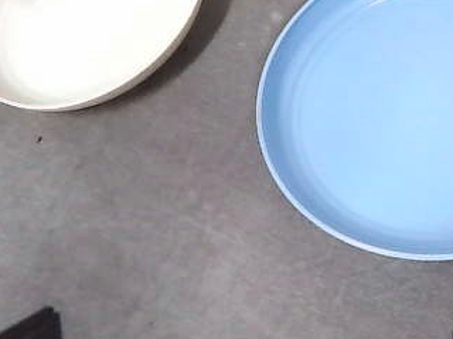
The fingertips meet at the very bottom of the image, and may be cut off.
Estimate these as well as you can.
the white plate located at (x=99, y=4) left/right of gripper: left
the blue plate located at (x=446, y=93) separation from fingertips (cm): 28
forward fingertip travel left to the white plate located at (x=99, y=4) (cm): 40
